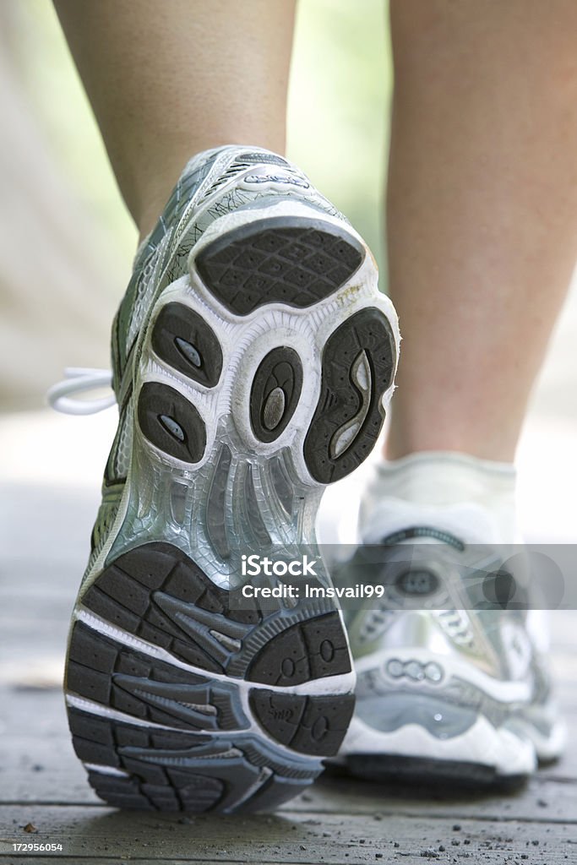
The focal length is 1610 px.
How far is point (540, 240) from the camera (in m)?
0.761
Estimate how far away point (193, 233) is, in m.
0.558
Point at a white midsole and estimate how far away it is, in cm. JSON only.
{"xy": [446, 749], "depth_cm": 67.1}
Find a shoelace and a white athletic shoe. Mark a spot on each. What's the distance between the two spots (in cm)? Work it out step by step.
Shoelace: at (78, 387), depth: about 74.3 cm
White athletic shoe: at (218, 489), depth: about 57.8 cm
Offset in the image plane: about 8.2 cm
Depth offset = 74.3 - 57.8 = 16.5 cm
Straight-line distance = sqrt(offset in the image plane^2 + depth offset^2) = sqrt(8.2^2 + 16.5^2) = 18.4 cm
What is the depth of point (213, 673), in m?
0.578
